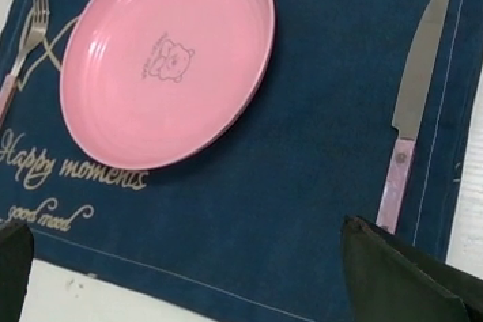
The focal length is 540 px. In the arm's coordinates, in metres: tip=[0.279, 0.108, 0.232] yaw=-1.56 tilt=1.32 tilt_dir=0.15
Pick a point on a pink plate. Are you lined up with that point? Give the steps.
Pink plate: at (169, 45)
Where the gripper would land, going straight down: (363, 316)
Gap right in the image ≈ -0.128 m
Gap up in the image ≈ 0.225 m
Image right, in the arm's axes = (cos(yaw), sin(yaw)) = (cos(-1.56), sin(-1.56)) = (0.011, -1.000)
Image up, in the arm's axes = (-sin(yaw), cos(yaw)) = (1.000, 0.011)
Move = gap right × image right + gap up × image up = -0.128 × (0.011, -1.000) + 0.225 × (1.000, 0.011) = (0.224, 0.130) m
Target = tip + move = (0.279, 0.108) + (0.224, 0.130) = (0.503, 0.238) m
Distance to move = √(0.224² + 0.130²) = 0.259 m
Lined up (within 0.02 m)? 0.259 ≥ 0.02, so no
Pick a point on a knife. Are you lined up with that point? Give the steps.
Knife: at (426, 38)
Where the gripper would land, going straight down: (363, 316)
Gap right in the image ≈ 0.064 m
Gap up in the image ≈ 0.168 m
Image right, in the arm's axes = (cos(yaw), sin(yaw)) = (cos(-1.56), sin(-1.56)) = (0.011, -1.000)
Image up, in the arm's axes = (-sin(yaw), cos(yaw)) = (1.000, 0.011)
Move = gap right × image right + gap up × image up = 0.064 × (0.011, -1.000) + 0.168 × (1.000, 0.011) = (0.169, -0.062) m
Target = tip + move = (0.279, 0.108) + (0.169, -0.062) = (0.448, 0.046) m
Distance to move = √(0.169² + (-0.062)²) = 0.180 m
Lined up (within 0.02 m)? 0.180 ≥ 0.02, so no
